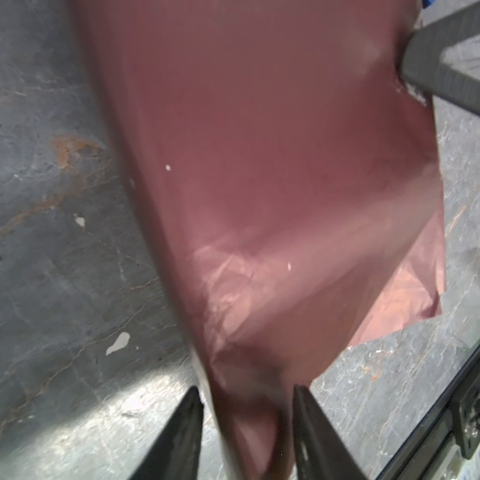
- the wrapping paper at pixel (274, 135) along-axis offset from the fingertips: 0.037 metres
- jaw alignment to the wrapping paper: Right 0.009 metres and up 0.077 metres
